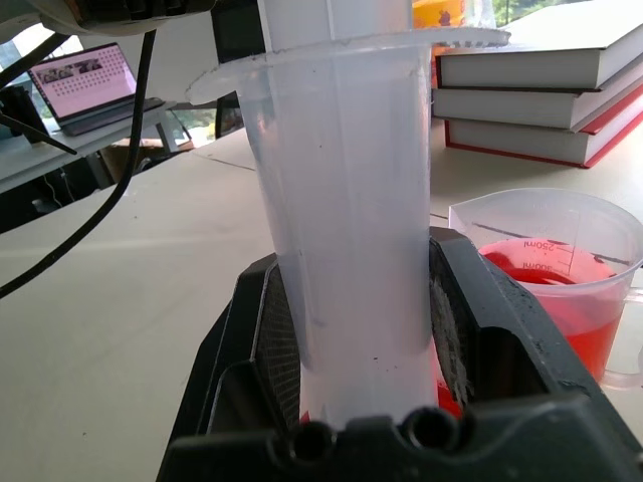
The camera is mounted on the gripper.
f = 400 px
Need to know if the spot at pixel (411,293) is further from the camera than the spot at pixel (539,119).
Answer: no
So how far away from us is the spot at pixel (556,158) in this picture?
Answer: The spot at pixel (556,158) lies at roughly 355 mm from the camera.
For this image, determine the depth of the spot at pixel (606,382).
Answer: The spot at pixel (606,382) is at a depth of 173 mm.
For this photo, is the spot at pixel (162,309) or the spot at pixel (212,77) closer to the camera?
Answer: When the spot at pixel (162,309) and the spot at pixel (212,77) are compared by distance to the camera, the closer is the spot at pixel (212,77).
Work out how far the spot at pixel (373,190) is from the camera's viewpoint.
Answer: The distance from the camera to the spot at pixel (373,190) is 74 mm.
